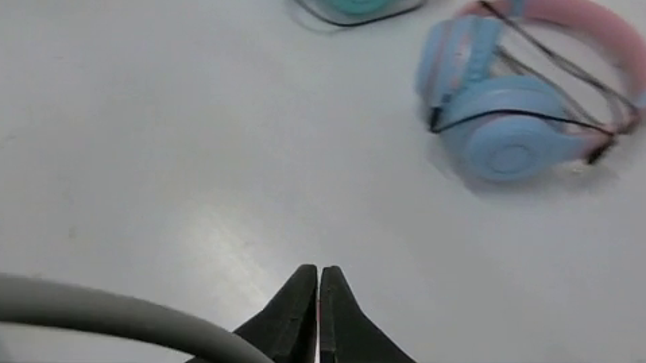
the headphones at [509, 126] side-to-side offset from the gripper axis - 124 mm right
the headphones at [509, 126] forward distance from tips along the gripper's axis - 205 mm
